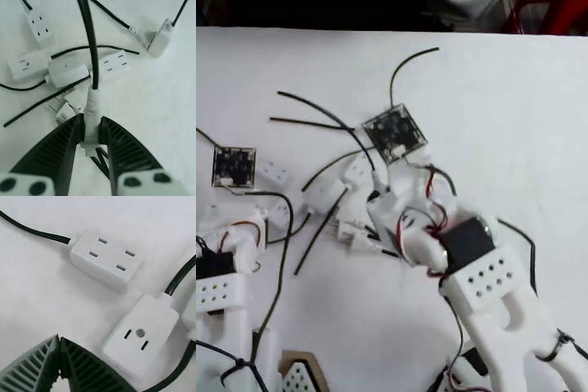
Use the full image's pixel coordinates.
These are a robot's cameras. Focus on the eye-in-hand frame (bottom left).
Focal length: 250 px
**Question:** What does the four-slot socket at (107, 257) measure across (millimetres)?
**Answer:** 25 millimetres

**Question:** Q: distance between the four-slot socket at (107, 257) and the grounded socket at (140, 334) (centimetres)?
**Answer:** 4.9 centimetres

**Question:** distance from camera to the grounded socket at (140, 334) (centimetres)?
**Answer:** 14.1 centimetres

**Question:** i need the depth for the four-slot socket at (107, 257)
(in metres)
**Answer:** 0.155 metres

